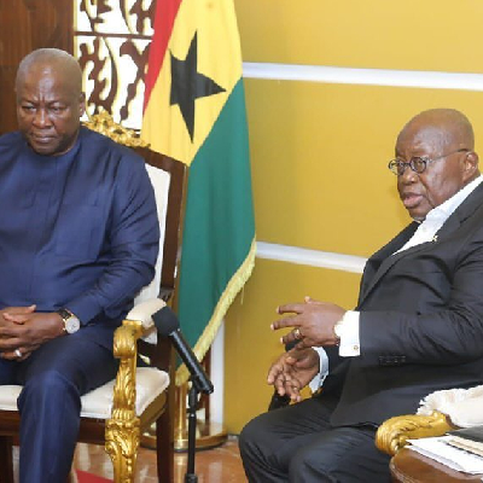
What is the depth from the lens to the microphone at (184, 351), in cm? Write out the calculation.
Edges: (160, 308), (205, 394)
True size across the line of sight ~ 25.9 cm
Size in pixels = sqrt((205 - 160)**2 + (394 - 308)**2) = 97 px
Focal length ~ 1210 px
Distance = focal length * true size / size in pixels = 1210 * 25.9 / 97 = 323.1 cm
